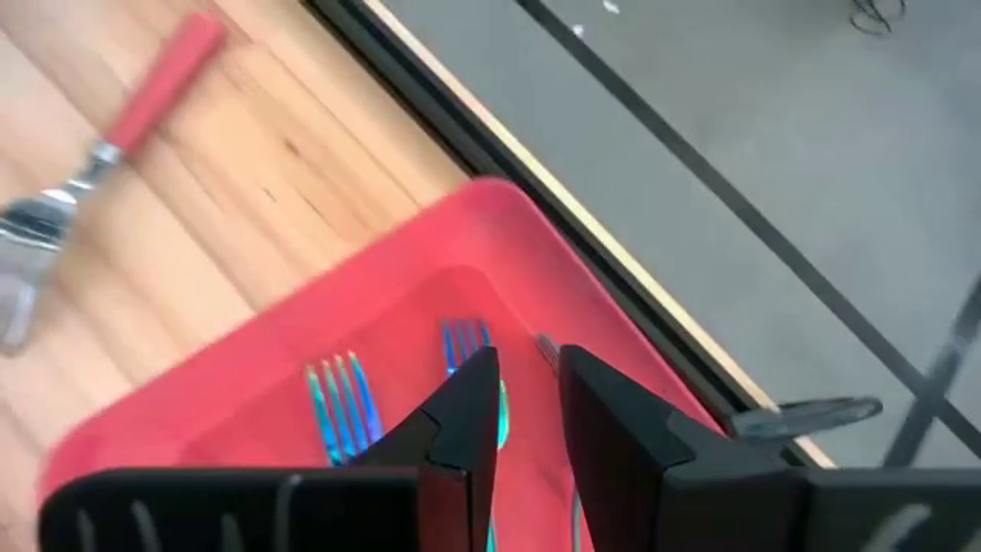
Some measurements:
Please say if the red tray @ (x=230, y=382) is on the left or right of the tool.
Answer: Left
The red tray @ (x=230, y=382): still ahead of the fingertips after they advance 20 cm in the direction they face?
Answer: No
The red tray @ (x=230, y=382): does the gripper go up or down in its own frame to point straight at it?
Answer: Down
